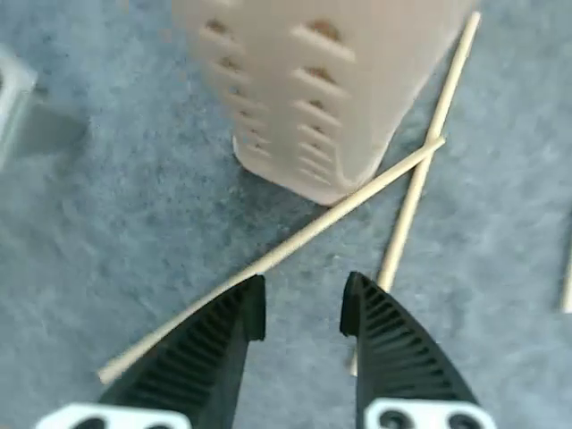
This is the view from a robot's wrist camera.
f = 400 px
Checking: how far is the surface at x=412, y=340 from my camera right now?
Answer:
9.9cm
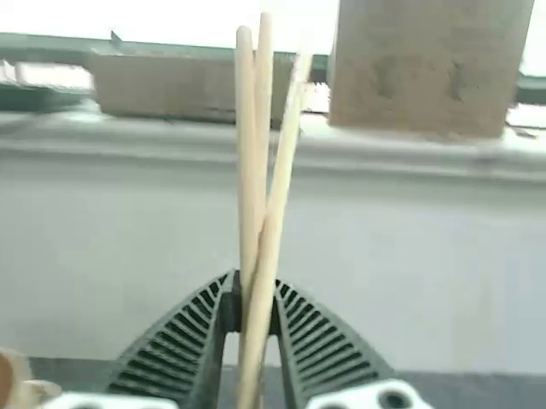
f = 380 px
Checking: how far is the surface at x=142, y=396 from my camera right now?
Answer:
7.8cm
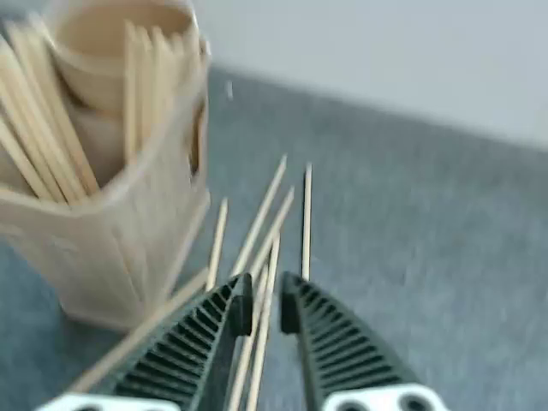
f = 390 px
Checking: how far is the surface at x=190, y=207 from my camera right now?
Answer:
30.5cm
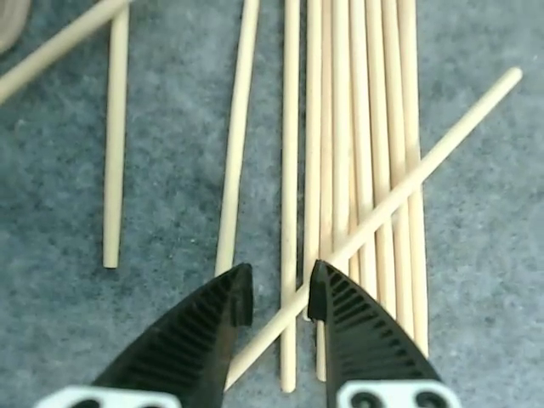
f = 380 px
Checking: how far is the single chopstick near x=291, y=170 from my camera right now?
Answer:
15.7cm
